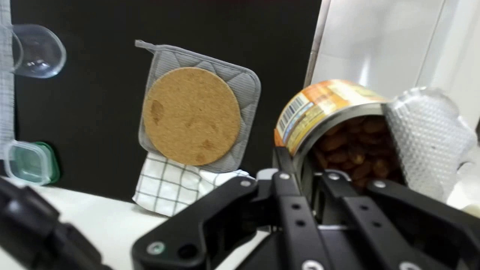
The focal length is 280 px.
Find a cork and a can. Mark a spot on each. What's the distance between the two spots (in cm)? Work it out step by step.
Cork: at (192, 119), depth ≈ 51.1 cm
Can: at (335, 100), depth ≈ 15.8 cm
Offset across the image ≈ 14.5 cm
Depth offset = 51.1 − 15.8 = 35.3 cm
Total distance = √(offset across the image² + depth offset²) = √(14.5² + 35.3²) = 38.2 cm
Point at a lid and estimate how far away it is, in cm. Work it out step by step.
Pixel: (27, 158)
Edges: (5, 158), (51, 167)
Span in the image = √((51 − 5)² + (167 − 158)²) = 47 px
Actual span ≈ 10.1 cm
Distance from the camera = focal length × actual span ÷ span in the image = 280 × 10.1 ÷ 47 = 60.2 cm
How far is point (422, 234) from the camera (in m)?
0.104
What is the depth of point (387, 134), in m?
0.178
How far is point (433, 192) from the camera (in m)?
0.147
